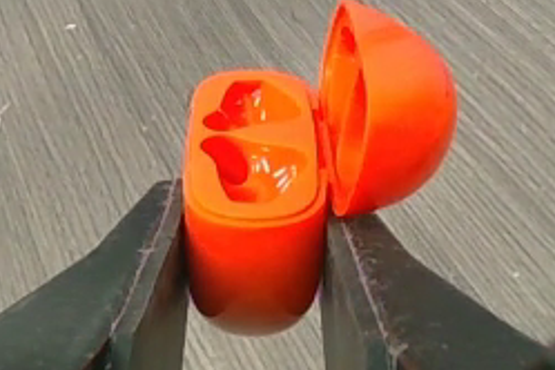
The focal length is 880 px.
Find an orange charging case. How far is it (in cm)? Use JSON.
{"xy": [281, 154], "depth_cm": 12.9}
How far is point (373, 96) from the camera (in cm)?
11.4
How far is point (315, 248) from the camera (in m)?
0.123
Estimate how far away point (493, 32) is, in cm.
37.6
